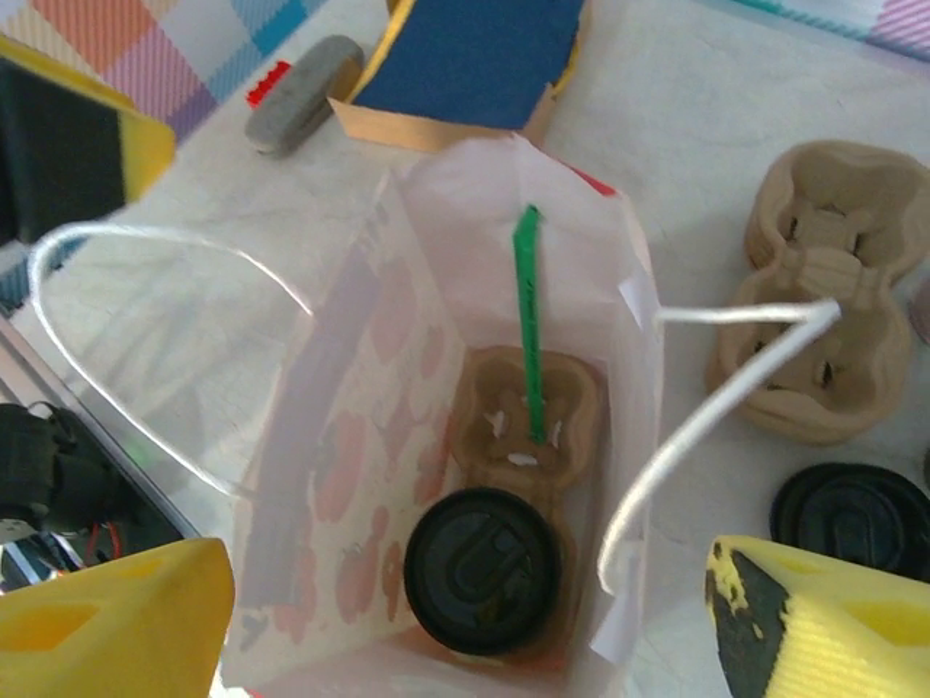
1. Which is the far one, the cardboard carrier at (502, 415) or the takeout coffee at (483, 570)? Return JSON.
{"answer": "cardboard carrier"}
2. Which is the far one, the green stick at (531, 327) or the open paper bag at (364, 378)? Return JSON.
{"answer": "green stick"}
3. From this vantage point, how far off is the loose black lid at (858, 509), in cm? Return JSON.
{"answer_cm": 36.6}
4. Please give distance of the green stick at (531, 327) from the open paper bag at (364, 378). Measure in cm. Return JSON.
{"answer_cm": 11.3}
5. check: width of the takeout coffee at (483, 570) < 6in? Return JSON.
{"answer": true}
